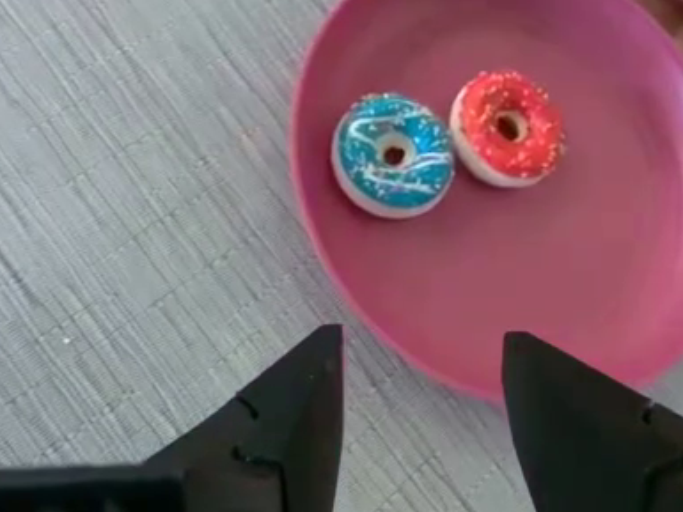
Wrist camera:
Query: From where the camera is, is the surface at <614, 418> the more distant one compared to the surface at <382, 116>? (yes/no)
Result: no
Query: Is the separation between the surface at <596, 314> and the camera under 18 centimeters? (yes/no)
Result: no
Query: What's the camera depth reading for the surface at <286, 282>? Round it.
Result: 22 centimeters
Query: Say how far the surface at <382, 116> is from the surface at <286, 282>. Round it.
Result: 7 centimeters
